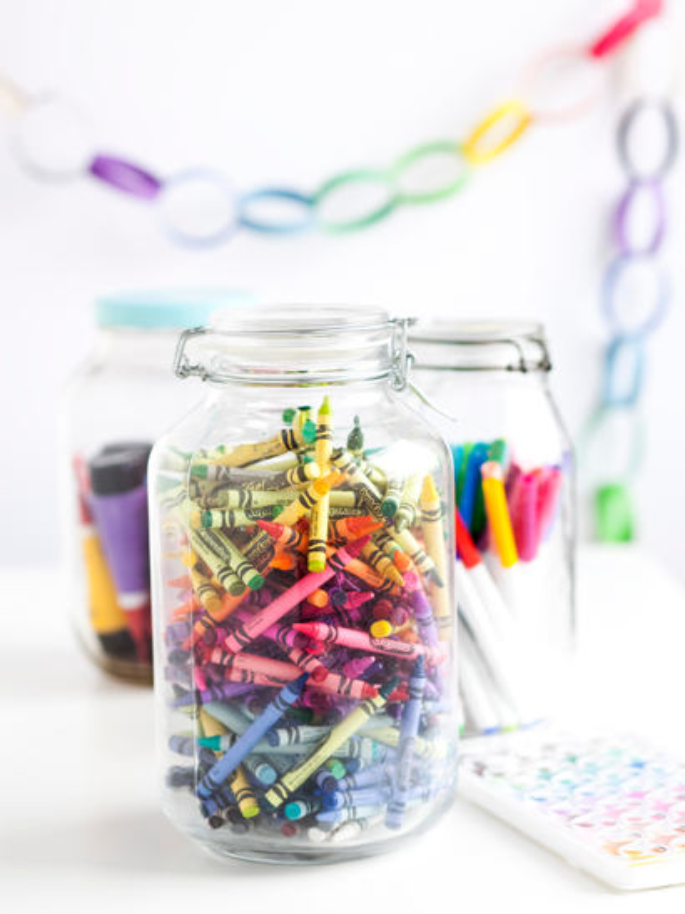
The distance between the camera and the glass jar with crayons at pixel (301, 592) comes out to 800mm.
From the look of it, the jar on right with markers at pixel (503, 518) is 963mm from the camera.
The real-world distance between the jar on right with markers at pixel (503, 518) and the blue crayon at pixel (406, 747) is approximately 192mm.
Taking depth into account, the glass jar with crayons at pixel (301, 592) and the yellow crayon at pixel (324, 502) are 46mm apart.
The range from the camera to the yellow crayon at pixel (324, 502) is 802mm.
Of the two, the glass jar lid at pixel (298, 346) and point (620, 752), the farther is point (620, 752).
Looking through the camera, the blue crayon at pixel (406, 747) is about 818mm away.
